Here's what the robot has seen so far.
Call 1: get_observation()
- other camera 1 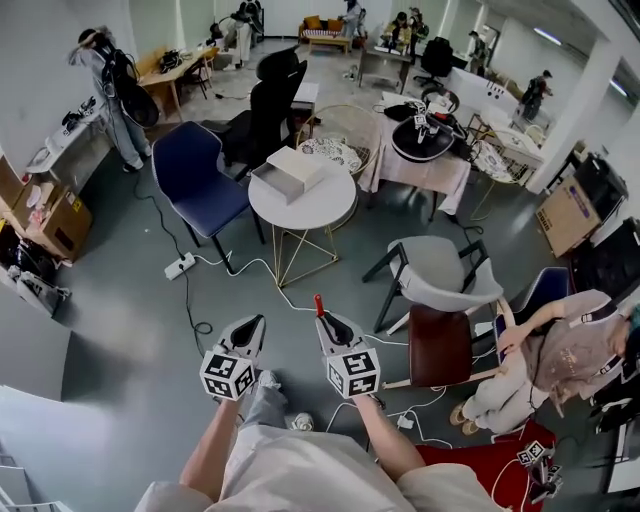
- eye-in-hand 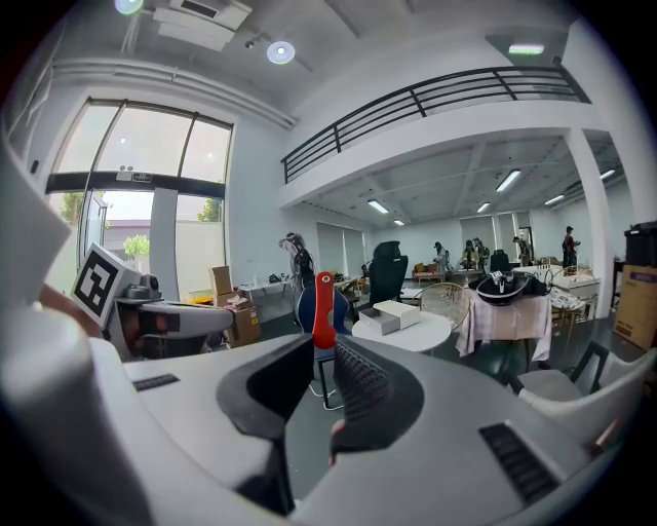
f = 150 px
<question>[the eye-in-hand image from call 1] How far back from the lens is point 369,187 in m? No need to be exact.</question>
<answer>3.3 meters.</answer>
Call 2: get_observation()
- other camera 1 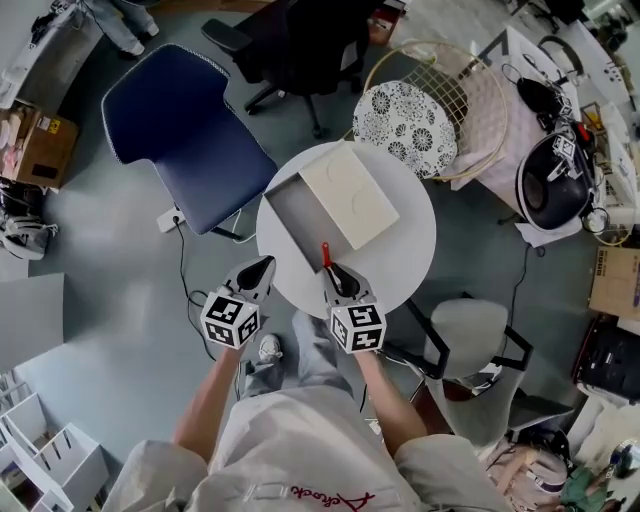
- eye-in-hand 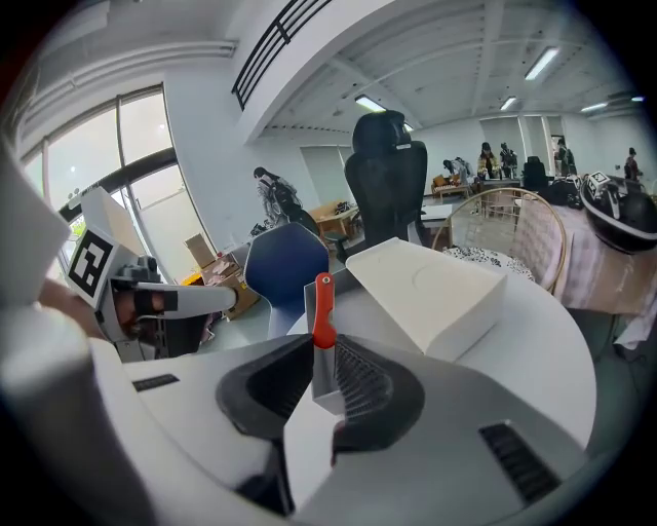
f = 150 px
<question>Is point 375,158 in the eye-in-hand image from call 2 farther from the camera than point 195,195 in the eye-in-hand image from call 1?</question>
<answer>No.</answer>
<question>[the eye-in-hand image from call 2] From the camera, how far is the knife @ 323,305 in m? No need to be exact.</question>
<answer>0.1 meters.</answer>
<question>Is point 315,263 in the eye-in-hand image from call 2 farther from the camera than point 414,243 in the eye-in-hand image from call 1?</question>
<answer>No.</answer>
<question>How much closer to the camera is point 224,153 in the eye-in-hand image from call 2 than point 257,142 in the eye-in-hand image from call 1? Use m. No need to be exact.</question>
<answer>0.9 meters.</answer>
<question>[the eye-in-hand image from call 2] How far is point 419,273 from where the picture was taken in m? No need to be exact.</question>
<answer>0.2 meters.</answer>
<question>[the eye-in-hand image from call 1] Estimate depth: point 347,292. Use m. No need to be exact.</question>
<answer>4.3 meters.</answer>
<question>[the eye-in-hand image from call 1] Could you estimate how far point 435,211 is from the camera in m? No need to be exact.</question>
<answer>4.8 meters.</answer>
